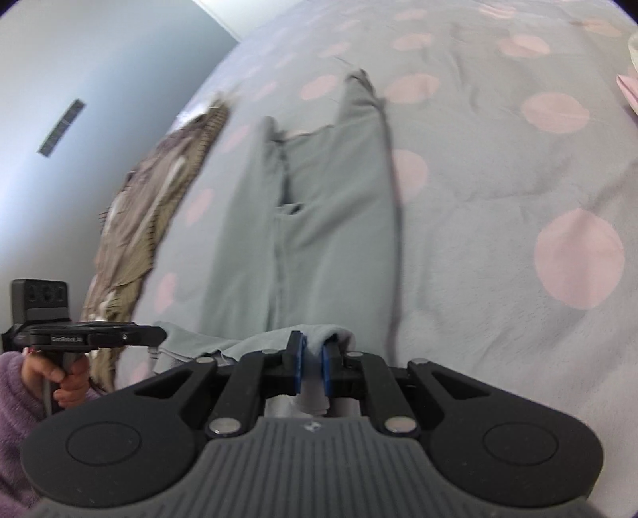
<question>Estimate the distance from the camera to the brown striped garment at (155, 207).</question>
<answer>About 534 mm.</answer>
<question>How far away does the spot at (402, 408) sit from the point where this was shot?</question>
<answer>About 66 mm.</answer>
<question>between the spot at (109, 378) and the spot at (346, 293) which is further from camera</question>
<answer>The spot at (109, 378).</answer>
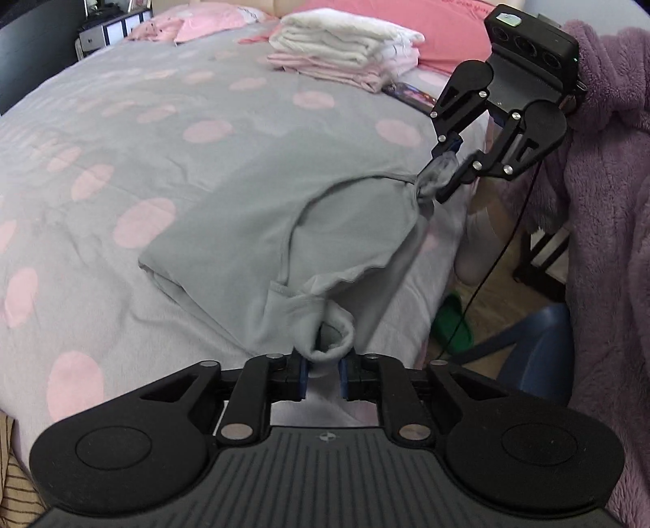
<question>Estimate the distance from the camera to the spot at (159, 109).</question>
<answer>About 419 mm.</answer>
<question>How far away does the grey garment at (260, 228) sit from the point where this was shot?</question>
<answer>About 230 mm.</answer>
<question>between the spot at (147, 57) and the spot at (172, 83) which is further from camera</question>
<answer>The spot at (147, 57).</answer>
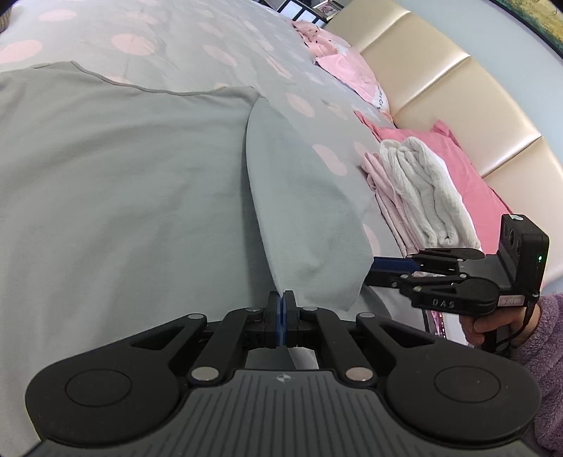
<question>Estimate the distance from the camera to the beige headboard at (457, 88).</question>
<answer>About 782 mm.</answer>
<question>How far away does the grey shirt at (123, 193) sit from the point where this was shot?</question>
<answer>About 165 mm.</answer>
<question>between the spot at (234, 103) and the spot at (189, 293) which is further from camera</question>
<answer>The spot at (234, 103).</answer>
